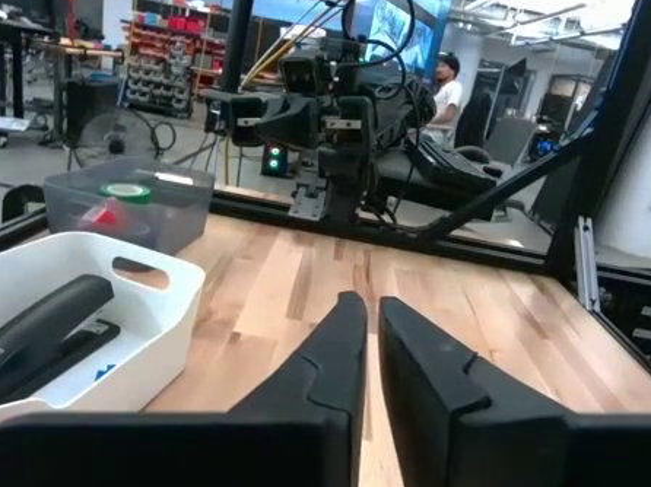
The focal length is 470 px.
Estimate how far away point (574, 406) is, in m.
0.437
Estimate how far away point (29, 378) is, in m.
0.322
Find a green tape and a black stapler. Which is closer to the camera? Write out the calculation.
Green tape: pixel (132, 193), depth ≈ 55.3 cm
Black stapler: pixel (35, 347), depth ≈ 32.3 cm
Depths: 32.3 < 55.3
Closer to the camera: black stapler
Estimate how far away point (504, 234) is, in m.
0.799
